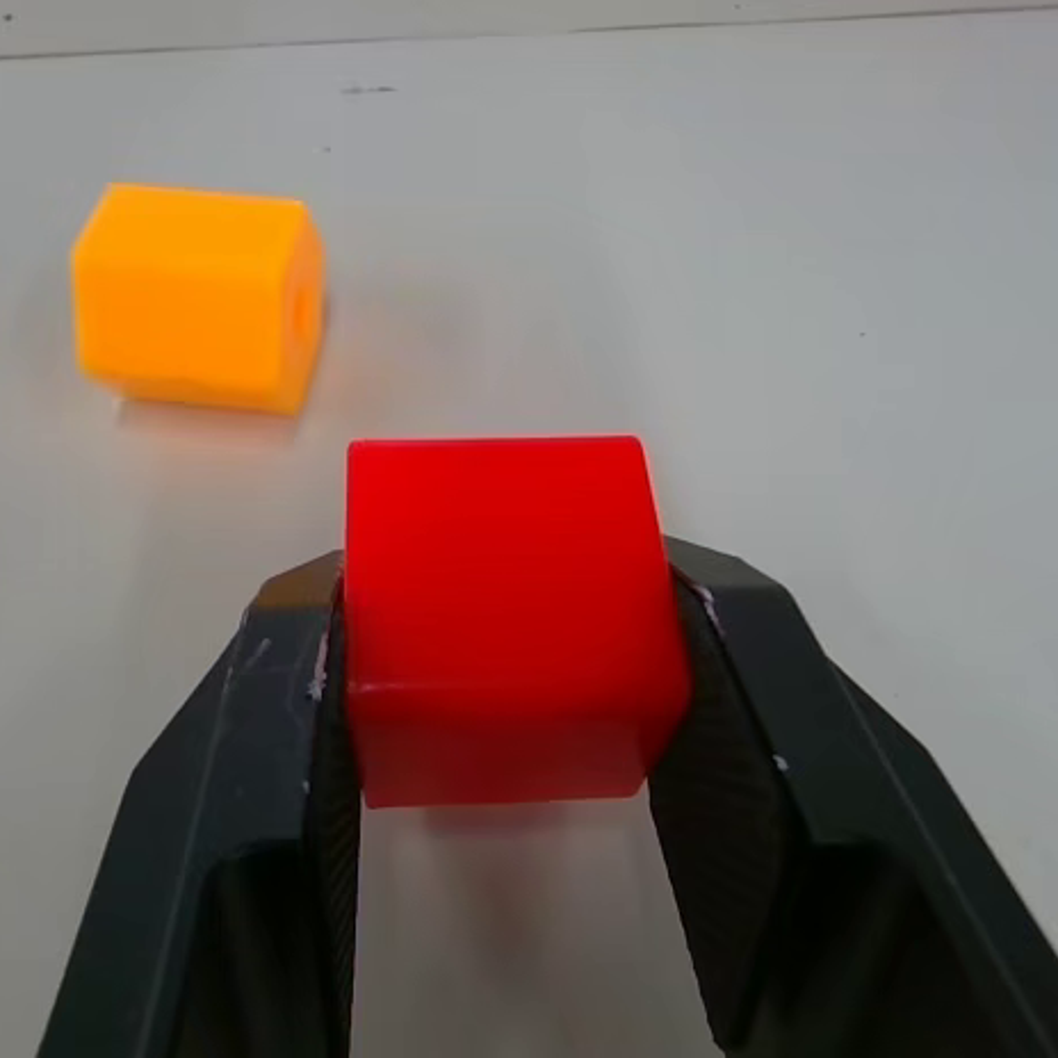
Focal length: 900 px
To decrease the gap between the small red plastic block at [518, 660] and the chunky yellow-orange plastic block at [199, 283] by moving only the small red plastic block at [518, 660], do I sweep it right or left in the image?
left
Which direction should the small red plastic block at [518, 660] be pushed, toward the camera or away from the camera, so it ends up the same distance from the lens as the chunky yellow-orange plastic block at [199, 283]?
away from the camera
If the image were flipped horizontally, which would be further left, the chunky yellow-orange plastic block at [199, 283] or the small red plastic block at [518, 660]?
the small red plastic block
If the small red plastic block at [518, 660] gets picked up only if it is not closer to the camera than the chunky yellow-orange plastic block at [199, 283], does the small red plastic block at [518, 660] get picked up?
no
